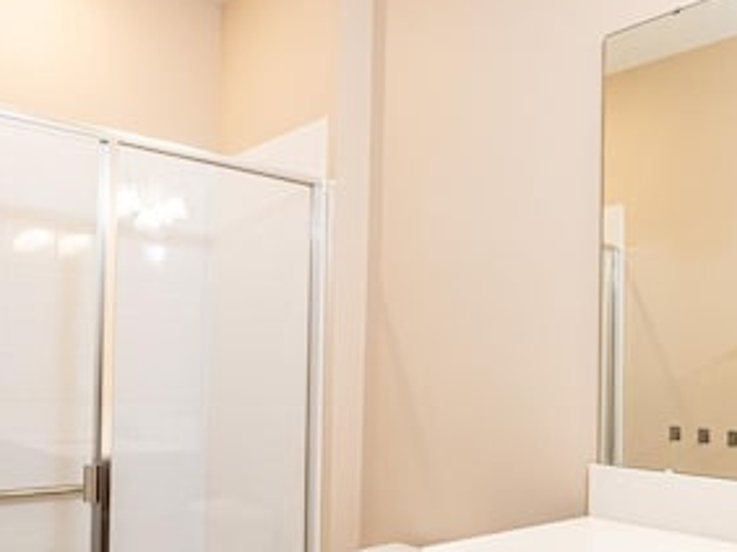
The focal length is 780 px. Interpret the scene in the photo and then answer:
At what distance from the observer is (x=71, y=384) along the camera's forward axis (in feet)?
8.17

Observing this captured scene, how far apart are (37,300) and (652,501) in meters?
1.89

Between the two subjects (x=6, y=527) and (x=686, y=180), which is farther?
(x=6, y=527)

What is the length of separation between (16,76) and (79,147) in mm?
695

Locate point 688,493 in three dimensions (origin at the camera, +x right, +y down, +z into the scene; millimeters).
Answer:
(707, 480, 1603)

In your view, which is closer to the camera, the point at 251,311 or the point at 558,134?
the point at 558,134

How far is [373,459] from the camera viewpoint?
2527 mm

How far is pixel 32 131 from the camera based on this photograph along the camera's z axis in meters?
2.29

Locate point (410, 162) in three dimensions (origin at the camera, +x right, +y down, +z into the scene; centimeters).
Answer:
(14, -35, 252)

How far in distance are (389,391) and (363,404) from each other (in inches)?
5.7

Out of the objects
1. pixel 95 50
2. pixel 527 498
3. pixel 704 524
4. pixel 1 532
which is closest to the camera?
pixel 704 524

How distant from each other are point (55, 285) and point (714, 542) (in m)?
2.02

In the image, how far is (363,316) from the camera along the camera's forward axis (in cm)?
264

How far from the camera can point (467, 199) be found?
2278mm

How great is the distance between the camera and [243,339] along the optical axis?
2754mm

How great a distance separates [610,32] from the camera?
1.92m

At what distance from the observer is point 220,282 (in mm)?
2802

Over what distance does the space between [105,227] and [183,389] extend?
0.61 metres

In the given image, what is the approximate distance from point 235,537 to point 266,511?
0.50 feet

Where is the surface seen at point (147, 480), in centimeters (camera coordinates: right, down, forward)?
(-71, 68, 262)

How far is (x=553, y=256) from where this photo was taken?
201cm

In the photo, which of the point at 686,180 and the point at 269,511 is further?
the point at 269,511

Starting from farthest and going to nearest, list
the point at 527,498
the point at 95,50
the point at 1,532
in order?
the point at 95,50
the point at 1,532
the point at 527,498
